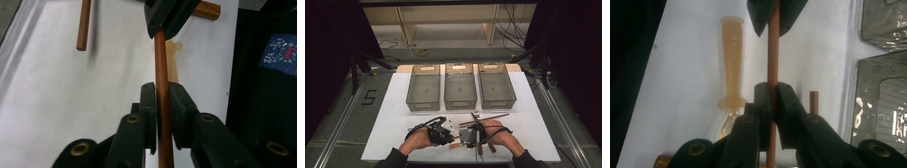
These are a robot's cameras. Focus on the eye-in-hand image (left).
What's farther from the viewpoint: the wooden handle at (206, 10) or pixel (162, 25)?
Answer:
The wooden handle at (206, 10)
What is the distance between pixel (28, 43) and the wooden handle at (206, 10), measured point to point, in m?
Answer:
0.195 metres
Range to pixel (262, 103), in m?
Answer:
0.169 metres
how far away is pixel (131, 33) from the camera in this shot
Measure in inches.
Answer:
6.6 inches
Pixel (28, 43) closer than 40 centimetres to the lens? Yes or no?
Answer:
Yes
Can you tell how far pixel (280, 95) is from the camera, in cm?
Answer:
16.7 centimetres
